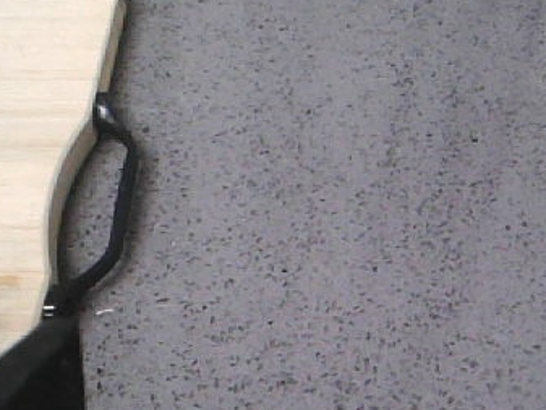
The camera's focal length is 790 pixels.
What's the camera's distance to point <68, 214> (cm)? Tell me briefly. Close to 32.9 centimeters.
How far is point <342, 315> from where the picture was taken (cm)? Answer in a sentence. I'd estimate 29.5 centimeters.
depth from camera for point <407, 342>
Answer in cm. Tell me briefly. 28.7 centimeters, roughly.
